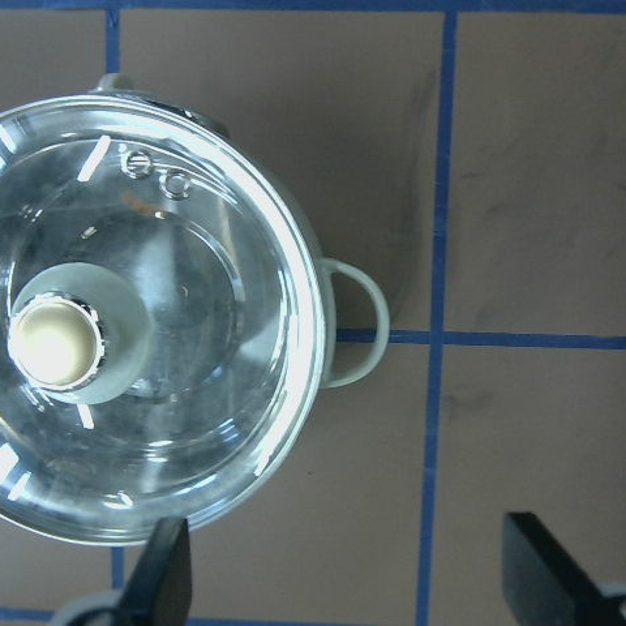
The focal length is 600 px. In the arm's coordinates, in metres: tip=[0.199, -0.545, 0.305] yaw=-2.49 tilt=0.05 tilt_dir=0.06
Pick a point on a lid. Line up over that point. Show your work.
Lid: at (102, 331)
Where the gripper would land: (332, 364)
Gap right in the picture ≈ -0.104 m
Gap up in the picture ≈ 0.045 m
Picture right, in the arm's axes = (cos(yaw), sin(yaw)) = (cos(-2.49), sin(-2.49)) = (-0.795, -0.606)
Picture up, in the arm's axes = (-sin(yaw), cos(yaw)) = (0.606, -0.795)
Move = gap right × picture right + gap up × picture up = -0.104 × (-0.795, -0.606) + 0.045 × (0.606, -0.795) = (0.110, 0.027) m
Target = tip + move = (0.199, -0.545) + (0.110, 0.027) = (0.309, -0.518) m
Length of the move = √(0.110² + 0.027²) = 0.113 m
Lined up already (within 0.02 m)? 0.113 ≥ 0.02, so no
